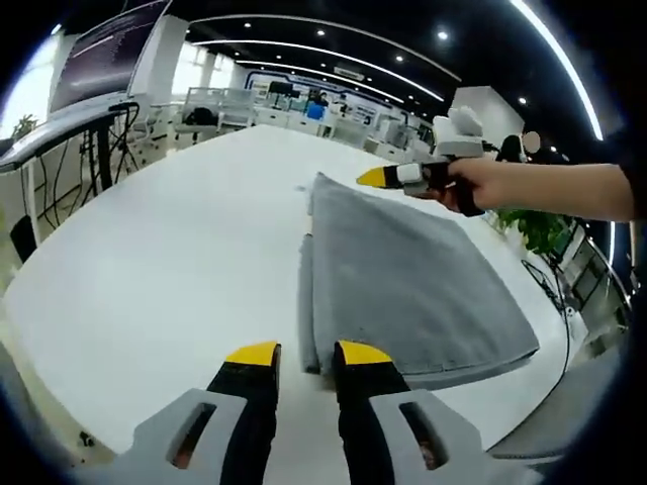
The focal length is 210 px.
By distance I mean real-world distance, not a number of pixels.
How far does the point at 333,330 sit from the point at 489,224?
1.029 m

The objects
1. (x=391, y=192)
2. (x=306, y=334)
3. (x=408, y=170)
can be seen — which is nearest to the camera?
(x=306, y=334)

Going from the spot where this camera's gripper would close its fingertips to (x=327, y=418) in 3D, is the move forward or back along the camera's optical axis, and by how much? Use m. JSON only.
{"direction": "back", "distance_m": 0.030}

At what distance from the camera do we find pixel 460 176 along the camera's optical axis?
21.3cm

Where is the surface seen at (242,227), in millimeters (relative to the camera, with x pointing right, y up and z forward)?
(-79, 19, 216)

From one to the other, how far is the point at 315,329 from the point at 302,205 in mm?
193

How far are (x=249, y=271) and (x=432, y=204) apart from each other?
0.591m

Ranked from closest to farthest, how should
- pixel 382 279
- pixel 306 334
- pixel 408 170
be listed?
pixel 306 334, pixel 382 279, pixel 408 170

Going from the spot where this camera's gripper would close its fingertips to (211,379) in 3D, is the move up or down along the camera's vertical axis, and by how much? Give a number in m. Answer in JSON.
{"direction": "down", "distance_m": 0.027}

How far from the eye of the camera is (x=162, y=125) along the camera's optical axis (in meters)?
2.176

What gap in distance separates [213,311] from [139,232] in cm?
12.6

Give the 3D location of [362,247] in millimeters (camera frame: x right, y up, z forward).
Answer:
(54, -1, 254)

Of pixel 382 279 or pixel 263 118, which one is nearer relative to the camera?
pixel 382 279

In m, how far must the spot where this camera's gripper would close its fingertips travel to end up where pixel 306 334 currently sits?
0.021

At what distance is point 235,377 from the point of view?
7.0 centimetres

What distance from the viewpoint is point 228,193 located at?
0.877 ft

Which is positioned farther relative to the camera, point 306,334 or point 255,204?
point 255,204

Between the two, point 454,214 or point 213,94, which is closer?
point 454,214

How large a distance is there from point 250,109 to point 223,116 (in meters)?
0.354

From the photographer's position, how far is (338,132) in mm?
2587

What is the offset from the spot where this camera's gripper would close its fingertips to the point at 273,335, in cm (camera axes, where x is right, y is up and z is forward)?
(-2.7, -1.0, 0.8)

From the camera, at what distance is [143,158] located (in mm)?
2047

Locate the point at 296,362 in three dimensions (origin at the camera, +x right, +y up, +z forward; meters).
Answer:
(-0.013, -0.074, 0.122)

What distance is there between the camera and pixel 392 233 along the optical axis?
0.308 m

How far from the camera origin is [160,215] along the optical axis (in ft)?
0.620

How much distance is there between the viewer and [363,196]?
0.391 meters

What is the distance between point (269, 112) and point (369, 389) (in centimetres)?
297.2
